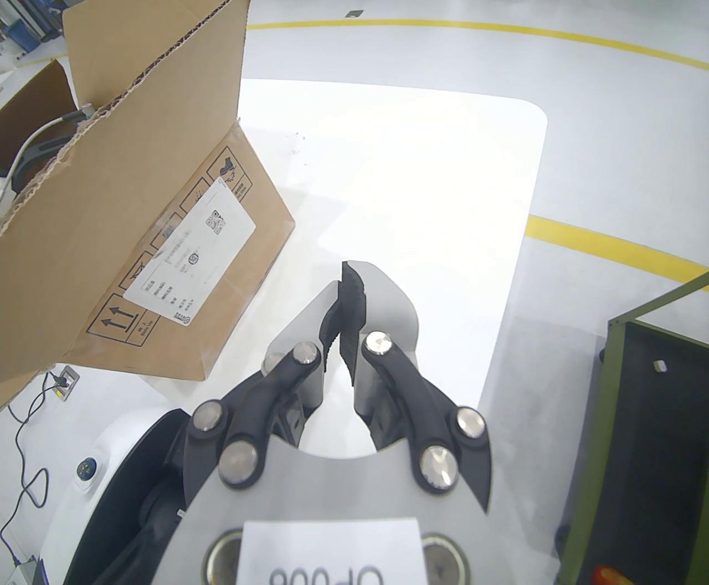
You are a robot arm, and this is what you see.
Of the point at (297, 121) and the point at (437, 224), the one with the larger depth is the point at (297, 121).
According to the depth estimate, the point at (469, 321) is 27.7 centimeters from the camera.
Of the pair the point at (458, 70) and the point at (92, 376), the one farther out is the point at (458, 70).
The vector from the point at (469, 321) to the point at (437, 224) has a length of 12.7 centimeters.
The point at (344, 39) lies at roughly 174.0 centimeters from the camera.
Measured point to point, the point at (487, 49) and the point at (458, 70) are 27.4 centimeters apart.
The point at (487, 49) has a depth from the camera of 145.0 centimeters.
